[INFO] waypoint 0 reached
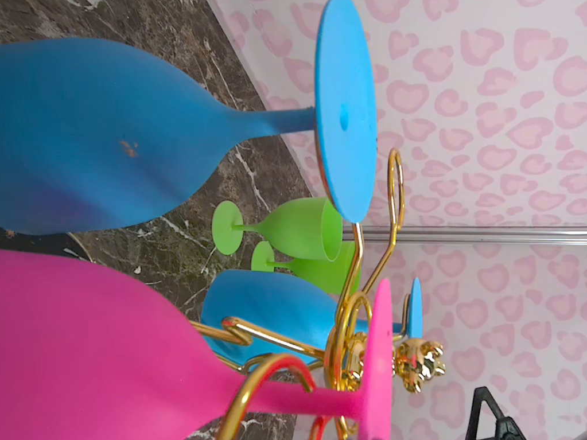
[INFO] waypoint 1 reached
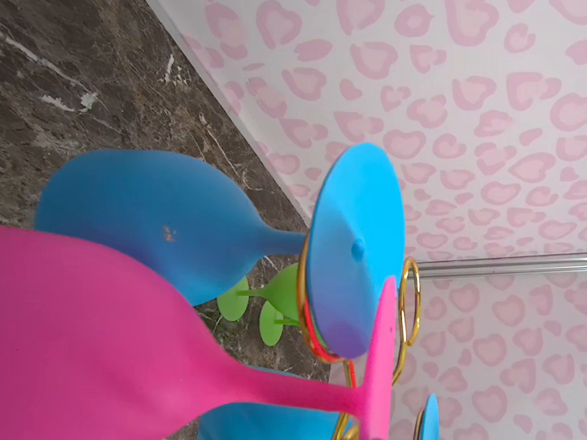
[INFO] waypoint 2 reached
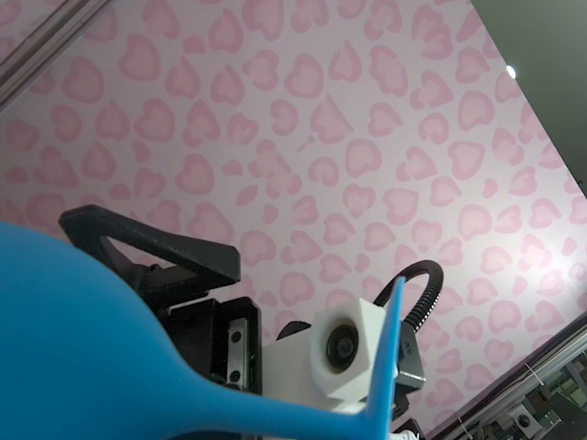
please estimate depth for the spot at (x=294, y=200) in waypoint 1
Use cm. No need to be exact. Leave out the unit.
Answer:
80
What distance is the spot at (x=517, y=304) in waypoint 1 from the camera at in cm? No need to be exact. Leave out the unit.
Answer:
82
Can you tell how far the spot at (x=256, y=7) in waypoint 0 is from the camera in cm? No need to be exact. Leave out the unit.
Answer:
60
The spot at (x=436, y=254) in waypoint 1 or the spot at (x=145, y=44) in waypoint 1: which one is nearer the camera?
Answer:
spot at (x=145, y=44) in waypoint 1
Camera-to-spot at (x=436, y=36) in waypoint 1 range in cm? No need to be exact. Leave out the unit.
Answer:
49
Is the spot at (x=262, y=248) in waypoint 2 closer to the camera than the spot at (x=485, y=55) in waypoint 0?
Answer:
Nope.
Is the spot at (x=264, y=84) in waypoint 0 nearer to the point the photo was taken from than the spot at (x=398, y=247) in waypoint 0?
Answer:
Yep.
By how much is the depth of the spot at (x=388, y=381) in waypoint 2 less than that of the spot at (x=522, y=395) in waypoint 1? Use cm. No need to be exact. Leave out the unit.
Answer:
64
